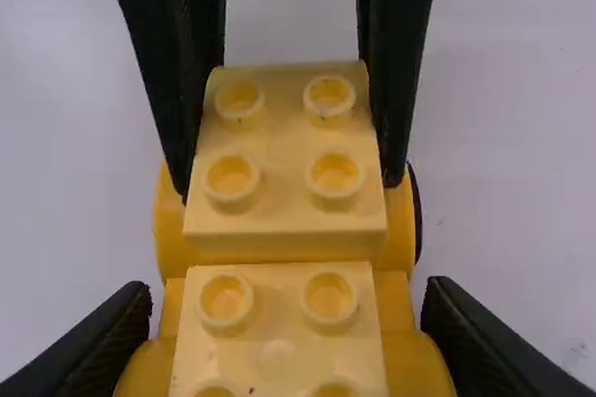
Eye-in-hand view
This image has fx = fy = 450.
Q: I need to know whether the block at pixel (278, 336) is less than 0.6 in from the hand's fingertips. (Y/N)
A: N
